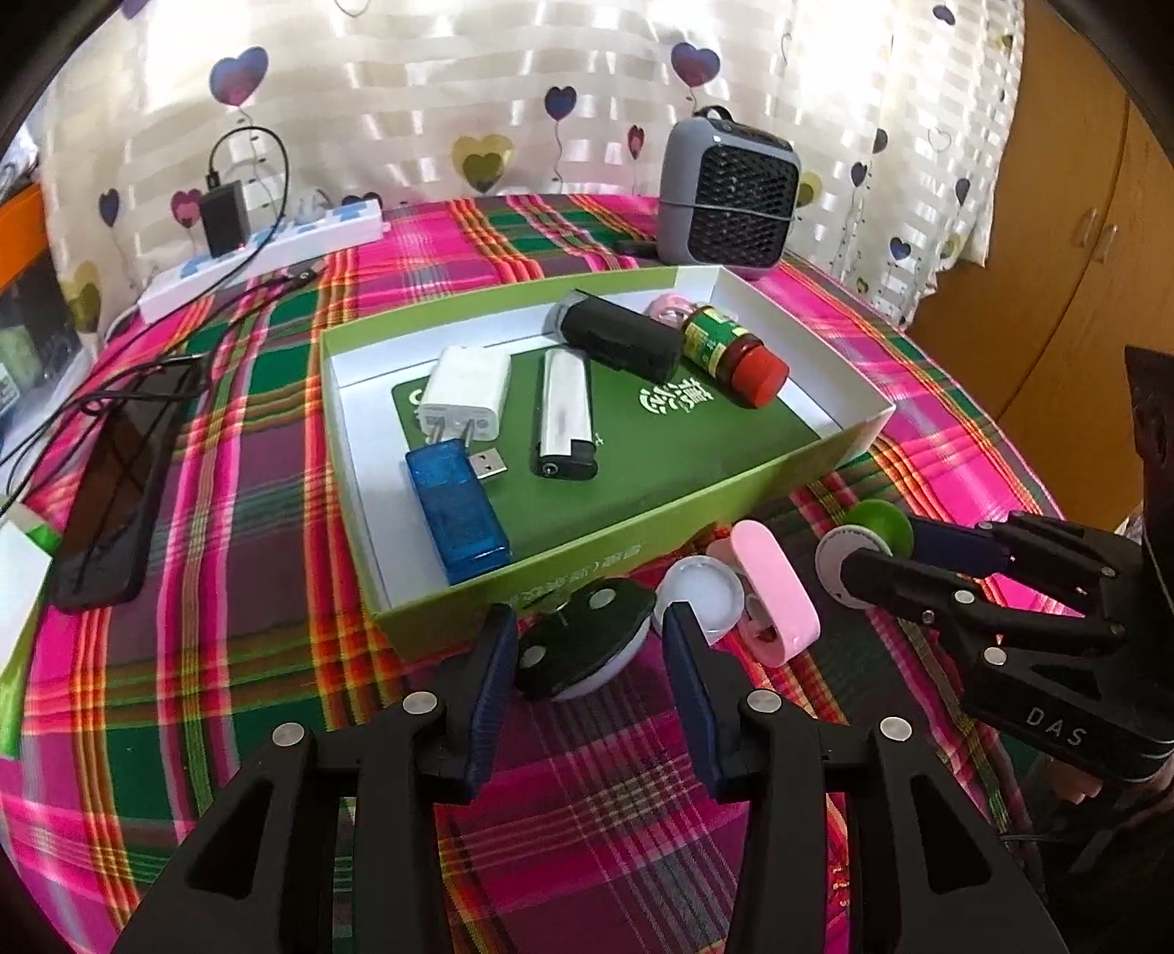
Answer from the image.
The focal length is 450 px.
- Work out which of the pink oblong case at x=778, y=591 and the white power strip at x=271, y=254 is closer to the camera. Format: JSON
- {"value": "pink oblong case"}
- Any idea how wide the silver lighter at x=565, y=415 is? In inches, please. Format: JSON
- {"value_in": 0.8}
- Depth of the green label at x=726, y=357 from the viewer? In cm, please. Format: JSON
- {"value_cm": 20.6}
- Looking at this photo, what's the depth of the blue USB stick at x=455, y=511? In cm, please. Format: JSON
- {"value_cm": 14.0}
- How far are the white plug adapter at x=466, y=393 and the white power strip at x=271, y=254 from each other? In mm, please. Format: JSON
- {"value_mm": 301}
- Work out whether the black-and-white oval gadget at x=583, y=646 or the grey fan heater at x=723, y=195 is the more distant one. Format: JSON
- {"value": "grey fan heater"}
